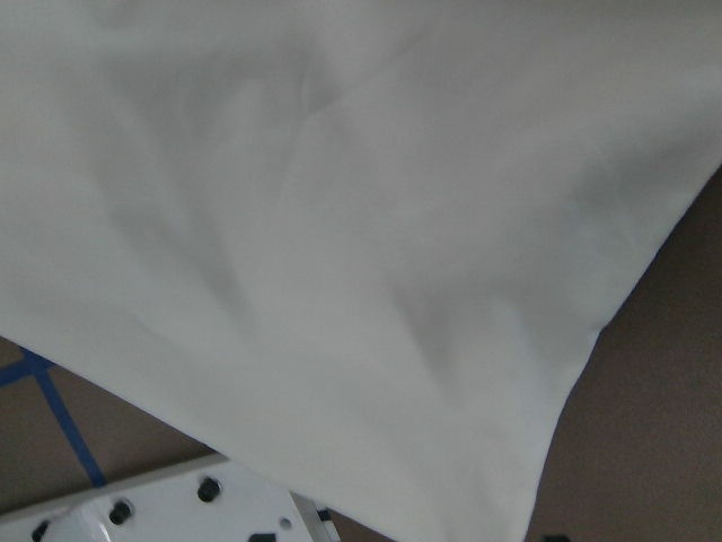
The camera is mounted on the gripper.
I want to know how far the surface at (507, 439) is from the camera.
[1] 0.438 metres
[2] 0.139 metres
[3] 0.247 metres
3
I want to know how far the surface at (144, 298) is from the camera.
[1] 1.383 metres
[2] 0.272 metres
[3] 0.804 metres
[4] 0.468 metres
2
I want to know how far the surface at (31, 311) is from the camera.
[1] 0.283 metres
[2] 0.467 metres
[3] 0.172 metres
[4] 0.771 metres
1
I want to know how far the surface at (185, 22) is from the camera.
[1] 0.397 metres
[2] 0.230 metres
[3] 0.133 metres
2
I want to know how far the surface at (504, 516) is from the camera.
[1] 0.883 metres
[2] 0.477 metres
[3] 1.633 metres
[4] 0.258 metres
4
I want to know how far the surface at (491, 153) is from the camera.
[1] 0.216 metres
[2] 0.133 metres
1
